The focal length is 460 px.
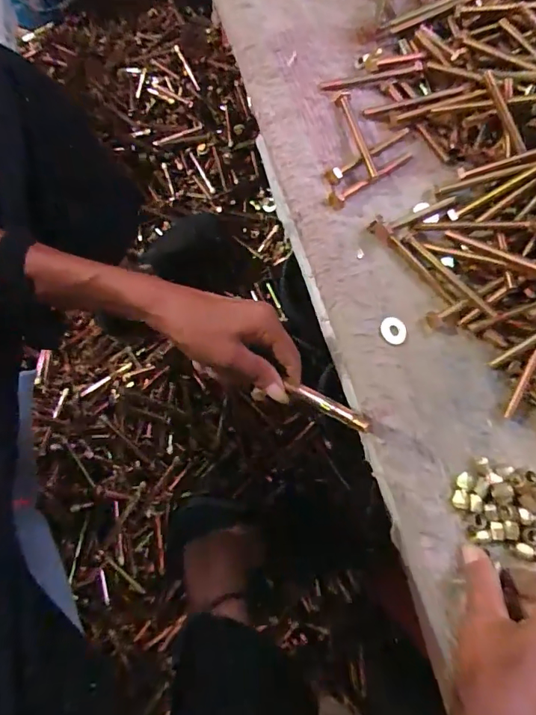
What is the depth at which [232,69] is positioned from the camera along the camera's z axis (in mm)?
901

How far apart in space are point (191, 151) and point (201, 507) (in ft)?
2.074

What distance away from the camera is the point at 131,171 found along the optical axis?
845 millimetres

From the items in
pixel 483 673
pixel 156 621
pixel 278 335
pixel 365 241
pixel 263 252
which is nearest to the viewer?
pixel 483 673

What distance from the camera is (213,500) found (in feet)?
2.335

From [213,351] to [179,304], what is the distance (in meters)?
0.046

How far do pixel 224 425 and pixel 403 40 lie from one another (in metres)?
0.561

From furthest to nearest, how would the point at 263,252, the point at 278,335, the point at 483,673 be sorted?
the point at 263,252
the point at 278,335
the point at 483,673

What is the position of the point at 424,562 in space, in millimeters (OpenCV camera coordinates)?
(119, 154, 391)

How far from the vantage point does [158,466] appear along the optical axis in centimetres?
71.4

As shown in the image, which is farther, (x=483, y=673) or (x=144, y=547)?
(x=144, y=547)

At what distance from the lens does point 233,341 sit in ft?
1.199

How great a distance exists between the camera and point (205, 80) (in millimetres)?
882

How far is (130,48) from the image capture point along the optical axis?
92.6 cm

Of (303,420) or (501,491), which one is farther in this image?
(303,420)

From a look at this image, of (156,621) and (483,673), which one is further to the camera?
(156,621)

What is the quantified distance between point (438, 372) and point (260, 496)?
38.8 cm

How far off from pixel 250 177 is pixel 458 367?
0.592 metres

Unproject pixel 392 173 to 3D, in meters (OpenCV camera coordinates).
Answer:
(0.125, -0.187, 0.455)

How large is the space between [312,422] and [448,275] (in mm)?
372

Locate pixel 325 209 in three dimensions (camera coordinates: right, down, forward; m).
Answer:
(0.054, -0.142, 0.431)

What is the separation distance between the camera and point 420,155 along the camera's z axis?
469 mm

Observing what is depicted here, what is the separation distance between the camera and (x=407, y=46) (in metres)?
0.466
